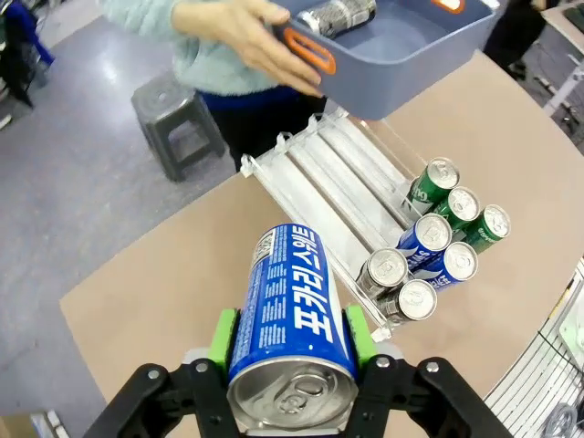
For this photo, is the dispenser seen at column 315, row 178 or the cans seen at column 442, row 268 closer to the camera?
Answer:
The cans
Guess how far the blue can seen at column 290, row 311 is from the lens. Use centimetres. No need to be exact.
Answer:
About 12 centimetres
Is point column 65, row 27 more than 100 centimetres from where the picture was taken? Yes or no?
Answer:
Yes
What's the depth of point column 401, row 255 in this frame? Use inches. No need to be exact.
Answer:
About 16 inches
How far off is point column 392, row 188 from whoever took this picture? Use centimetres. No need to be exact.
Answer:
About 57 centimetres
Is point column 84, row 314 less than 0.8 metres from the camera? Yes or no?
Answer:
Yes
